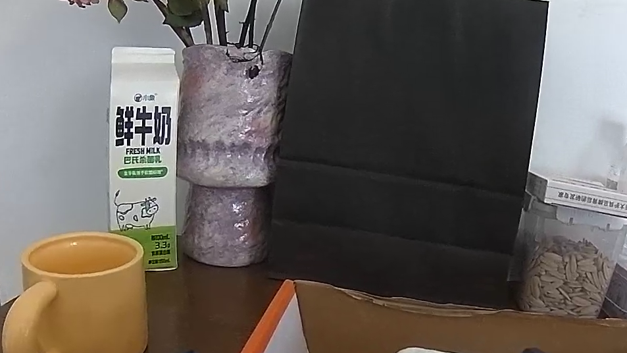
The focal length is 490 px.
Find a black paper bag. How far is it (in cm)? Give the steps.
Location: (412, 99)
Edges: (288, 86), (534, 121)
Size in the image = √((534 - 288)² + (121 - 86)²) = 248 px
Physical size ≈ 24.7 cm
Depth = focal length · physical size / size in the image = 490 · 24.7 / 248 = 48.8 cm
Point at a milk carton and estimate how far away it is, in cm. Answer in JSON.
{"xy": [145, 78], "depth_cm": 43.7}
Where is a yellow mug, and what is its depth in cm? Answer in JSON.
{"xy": [79, 313], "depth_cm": 28.1}
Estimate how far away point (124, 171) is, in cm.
44.5
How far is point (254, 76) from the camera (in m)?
0.47
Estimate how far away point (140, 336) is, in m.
0.33
